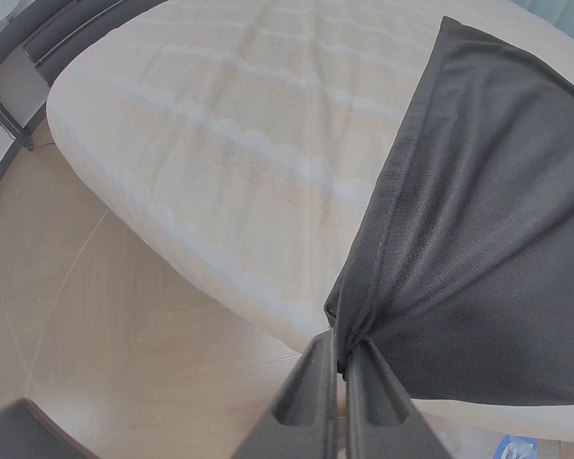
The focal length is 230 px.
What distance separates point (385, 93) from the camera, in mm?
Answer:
The depth is 159 millimeters.
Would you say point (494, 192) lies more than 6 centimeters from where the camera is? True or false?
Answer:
true
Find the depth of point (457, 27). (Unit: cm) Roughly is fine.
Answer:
18 centimeters.
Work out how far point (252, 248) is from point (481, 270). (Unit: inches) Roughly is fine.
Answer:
They're about 5 inches apart.
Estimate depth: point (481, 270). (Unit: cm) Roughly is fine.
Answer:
It's 9 centimeters away.
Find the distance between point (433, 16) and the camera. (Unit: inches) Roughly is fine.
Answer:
Maybe 9 inches.
